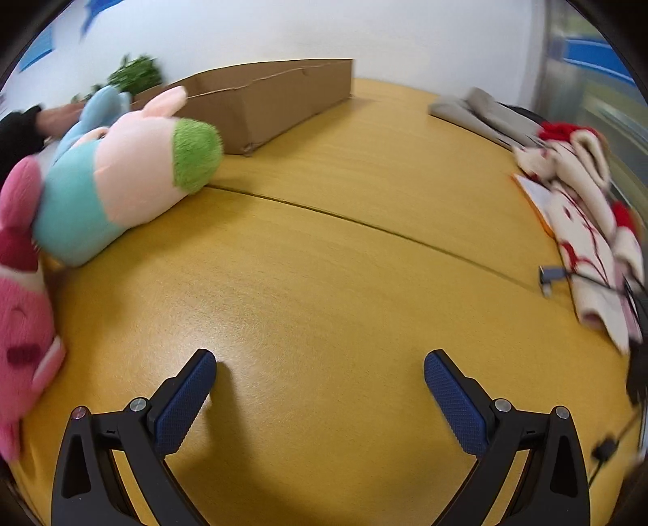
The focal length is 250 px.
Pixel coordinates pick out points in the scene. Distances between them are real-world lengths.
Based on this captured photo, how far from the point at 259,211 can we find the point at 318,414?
0.142m

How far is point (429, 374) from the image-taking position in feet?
0.322

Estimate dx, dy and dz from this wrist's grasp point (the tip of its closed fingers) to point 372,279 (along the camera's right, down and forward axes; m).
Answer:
(0.028, -0.036, 0.008)

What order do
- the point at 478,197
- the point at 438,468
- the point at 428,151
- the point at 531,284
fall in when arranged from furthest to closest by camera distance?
the point at 428,151
the point at 478,197
the point at 531,284
the point at 438,468

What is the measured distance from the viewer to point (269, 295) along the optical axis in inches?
5.21

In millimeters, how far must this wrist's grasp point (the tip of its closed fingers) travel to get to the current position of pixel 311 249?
60

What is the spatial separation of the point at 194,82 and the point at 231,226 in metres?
0.409

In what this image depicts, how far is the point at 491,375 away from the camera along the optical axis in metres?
0.100

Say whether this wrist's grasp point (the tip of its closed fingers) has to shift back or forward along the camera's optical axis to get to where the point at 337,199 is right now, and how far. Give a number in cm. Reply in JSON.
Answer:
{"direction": "forward", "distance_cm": 5.3}

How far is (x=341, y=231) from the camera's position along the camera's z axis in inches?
6.35

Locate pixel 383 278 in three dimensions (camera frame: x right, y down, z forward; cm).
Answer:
(3.5, 0.0, 13.8)

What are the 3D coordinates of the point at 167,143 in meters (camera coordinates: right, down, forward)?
(-0.102, -0.091, 0.124)

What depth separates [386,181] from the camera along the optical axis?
0.652 feet

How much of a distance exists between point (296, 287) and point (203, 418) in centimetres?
8.4

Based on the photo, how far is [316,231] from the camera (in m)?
0.161

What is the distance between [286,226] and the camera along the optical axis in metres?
0.165

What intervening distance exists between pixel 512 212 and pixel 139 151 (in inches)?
12.42

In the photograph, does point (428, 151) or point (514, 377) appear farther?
point (428, 151)

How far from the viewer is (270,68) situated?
0.270m

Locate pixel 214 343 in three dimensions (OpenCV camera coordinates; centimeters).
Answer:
(-5.4, 3.2, 11.5)

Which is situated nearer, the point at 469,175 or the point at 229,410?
the point at 229,410

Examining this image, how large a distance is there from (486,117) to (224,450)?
56.9 cm

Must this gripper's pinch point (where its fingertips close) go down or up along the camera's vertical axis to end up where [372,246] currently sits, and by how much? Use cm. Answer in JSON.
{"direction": "up", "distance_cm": 5.7}

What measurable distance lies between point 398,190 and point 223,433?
0.205 metres

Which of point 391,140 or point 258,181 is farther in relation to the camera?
point 391,140

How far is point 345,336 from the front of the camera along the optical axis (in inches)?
4.65

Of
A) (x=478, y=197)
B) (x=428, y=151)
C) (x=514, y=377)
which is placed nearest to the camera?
(x=514, y=377)
